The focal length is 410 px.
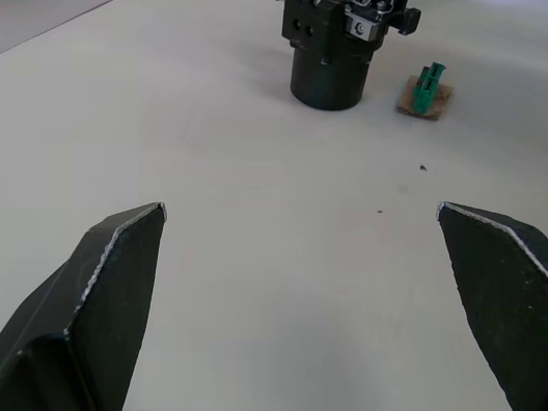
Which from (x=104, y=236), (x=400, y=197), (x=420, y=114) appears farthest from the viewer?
(x=420, y=114)

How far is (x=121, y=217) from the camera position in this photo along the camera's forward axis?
85mm

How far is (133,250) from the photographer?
0.079m

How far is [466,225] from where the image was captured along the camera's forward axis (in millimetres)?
87

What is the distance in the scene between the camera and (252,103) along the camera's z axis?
25.8 centimetres

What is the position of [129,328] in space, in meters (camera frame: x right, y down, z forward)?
(-0.027, 0.023, 0.076)

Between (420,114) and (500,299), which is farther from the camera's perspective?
(420,114)

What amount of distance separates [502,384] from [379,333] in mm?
70

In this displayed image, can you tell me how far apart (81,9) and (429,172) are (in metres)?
0.317

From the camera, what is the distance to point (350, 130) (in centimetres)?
24.4

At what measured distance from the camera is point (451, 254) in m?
0.094

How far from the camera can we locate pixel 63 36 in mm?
313

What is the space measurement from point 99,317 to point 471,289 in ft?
0.236

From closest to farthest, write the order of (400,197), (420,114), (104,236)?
(104,236)
(400,197)
(420,114)

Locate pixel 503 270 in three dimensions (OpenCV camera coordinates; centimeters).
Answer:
(4.2, 1.2, 7.6)

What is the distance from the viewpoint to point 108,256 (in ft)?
0.226

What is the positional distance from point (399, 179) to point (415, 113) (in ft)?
0.212

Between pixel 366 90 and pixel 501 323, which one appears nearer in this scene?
pixel 501 323

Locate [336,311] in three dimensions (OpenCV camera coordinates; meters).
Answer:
(0.023, 0.039, 0.152)

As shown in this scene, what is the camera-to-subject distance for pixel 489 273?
80 millimetres

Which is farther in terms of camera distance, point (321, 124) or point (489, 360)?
point (321, 124)

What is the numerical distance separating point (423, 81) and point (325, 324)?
0.591ft
